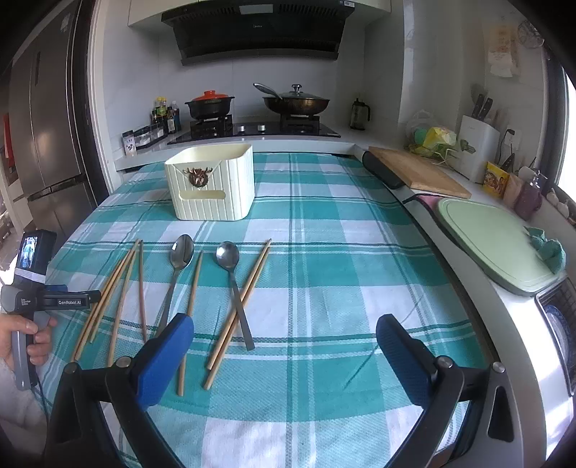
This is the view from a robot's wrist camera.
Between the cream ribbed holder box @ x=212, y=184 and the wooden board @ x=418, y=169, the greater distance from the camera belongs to the wooden board.
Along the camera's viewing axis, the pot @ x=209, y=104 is 0.826 m out.
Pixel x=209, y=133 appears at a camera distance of 0.900 m.
